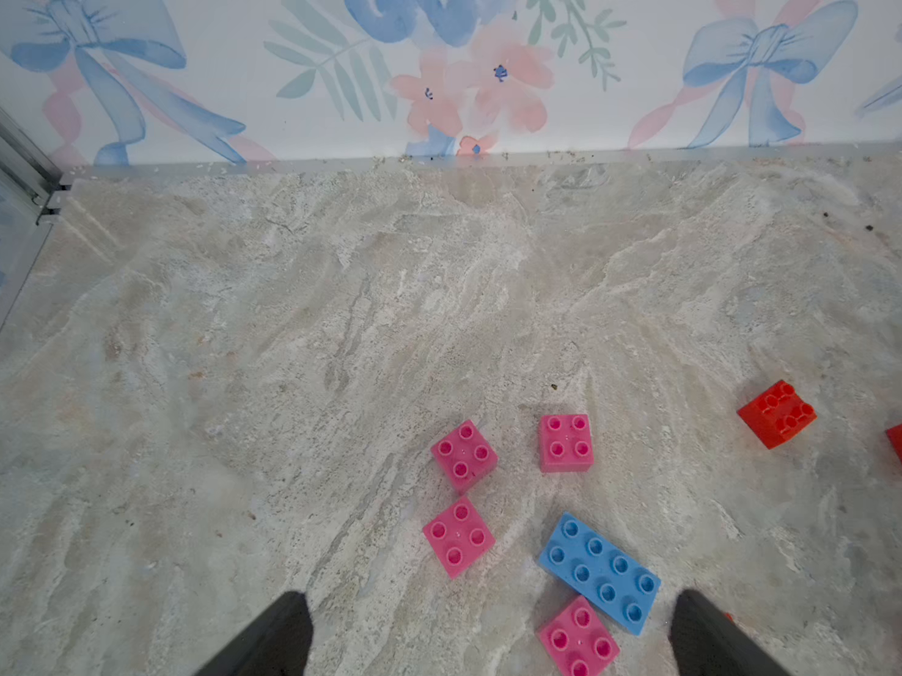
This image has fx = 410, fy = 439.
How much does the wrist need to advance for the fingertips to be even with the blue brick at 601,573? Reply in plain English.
In the gripper's forward direction, the gap from the tips to the blue brick at 601,573 measures 98 mm.

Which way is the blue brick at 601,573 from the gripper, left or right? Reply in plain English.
The blue brick at 601,573 lies to the gripper's right.

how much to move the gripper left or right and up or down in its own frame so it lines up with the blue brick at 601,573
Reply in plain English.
In the gripper's frame, pointing the fingers straight at the blue brick at 601,573 calls for a shift of 62 mm to the right and 113 mm down.

